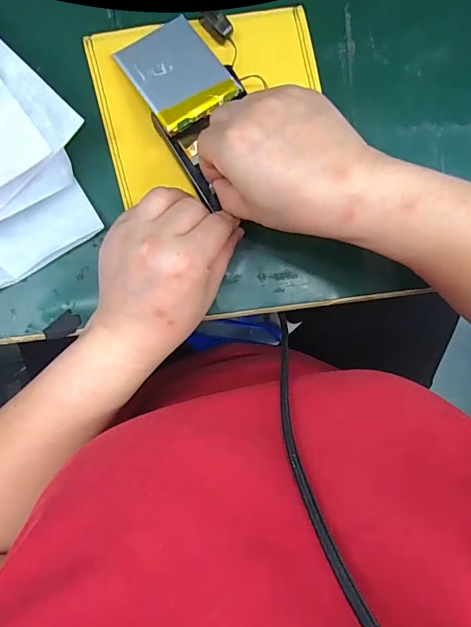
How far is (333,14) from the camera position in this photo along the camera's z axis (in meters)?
0.323

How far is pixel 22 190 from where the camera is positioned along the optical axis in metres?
0.271

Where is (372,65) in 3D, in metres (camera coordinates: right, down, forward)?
(0.113, -0.205, 0.332)

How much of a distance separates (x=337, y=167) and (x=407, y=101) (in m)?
0.175

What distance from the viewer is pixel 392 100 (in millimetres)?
336

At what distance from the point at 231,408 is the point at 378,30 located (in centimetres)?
32.8

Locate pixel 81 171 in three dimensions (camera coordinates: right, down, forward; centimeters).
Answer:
(-11.4, -10.5, 29.6)

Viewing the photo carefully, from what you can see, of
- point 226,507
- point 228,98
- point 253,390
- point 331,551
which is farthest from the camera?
point 228,98

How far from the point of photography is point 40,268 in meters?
0.299

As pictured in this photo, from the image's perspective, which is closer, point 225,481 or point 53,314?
point 225,481

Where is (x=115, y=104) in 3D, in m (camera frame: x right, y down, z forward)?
(-0.090, -0.157, 0.302)

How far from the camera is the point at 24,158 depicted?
0.247 m

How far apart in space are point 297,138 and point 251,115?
0.030 m

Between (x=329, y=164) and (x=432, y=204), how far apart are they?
6.1 centimetres

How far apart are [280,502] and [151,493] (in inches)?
2.45

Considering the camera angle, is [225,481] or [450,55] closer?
[225,481]

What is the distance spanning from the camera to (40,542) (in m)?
0.188

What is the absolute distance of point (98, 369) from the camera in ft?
0.882

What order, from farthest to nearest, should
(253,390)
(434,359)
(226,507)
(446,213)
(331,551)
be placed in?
(434,359) > (253,390) > (446,213) > (226,507) > (331,551)

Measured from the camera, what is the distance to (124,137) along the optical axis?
0.304m

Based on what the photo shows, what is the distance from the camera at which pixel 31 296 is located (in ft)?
0.990

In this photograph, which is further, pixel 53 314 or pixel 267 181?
pixel 53 314
